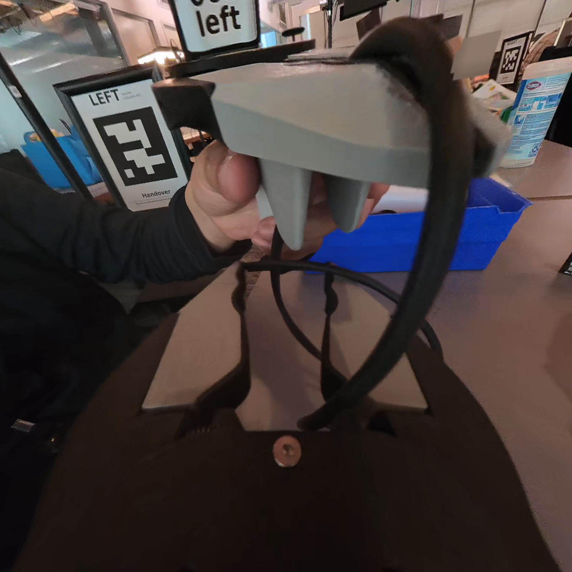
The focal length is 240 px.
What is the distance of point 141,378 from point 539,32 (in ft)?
25.58

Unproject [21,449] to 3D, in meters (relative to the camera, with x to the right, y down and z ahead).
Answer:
(-0.258, 0.159, 0.234)

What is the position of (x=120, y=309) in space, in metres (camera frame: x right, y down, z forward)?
(-0.290, 0.042, 0.421)

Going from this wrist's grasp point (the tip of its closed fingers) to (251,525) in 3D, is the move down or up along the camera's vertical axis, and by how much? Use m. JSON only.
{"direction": "down", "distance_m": 0.055}

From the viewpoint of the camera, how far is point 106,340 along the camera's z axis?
0.33 meters

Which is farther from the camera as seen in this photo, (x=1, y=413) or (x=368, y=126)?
(x=1, y=413)

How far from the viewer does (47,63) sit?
3059mm

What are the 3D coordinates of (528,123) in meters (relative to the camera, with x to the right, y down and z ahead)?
(0.585, -0.392, 0.580)

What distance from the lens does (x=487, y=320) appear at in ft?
0.93

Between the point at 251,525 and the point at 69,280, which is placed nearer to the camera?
the point at 251,525

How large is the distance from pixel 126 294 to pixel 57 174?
154.3 centimetres

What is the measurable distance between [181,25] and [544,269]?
47.5 centimetres

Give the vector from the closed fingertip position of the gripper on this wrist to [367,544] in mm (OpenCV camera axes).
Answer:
(14, 56, -114)

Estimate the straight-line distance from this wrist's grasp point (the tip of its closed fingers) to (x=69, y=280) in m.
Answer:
0.38

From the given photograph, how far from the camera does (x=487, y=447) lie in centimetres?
5.4

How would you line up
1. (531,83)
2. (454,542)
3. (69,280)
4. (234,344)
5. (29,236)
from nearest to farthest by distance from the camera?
(454,542) → (234,344) → (29,236) → (69,280) → (531,83)

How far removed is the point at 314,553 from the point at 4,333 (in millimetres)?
378

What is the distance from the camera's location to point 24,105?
2.930ft

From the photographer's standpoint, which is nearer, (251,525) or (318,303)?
(251,525)

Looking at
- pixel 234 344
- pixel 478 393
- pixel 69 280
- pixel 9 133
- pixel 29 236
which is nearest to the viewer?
pixel 234 344

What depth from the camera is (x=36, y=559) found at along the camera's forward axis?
0.04m

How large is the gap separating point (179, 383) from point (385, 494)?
0.05 metres

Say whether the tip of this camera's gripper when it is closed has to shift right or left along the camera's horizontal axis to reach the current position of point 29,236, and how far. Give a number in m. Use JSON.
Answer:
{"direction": "left", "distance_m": 0.340}

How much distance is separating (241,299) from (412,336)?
2.80 inches

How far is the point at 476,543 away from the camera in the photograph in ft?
0.13

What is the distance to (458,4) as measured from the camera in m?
4.73

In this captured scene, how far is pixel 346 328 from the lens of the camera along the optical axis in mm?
86
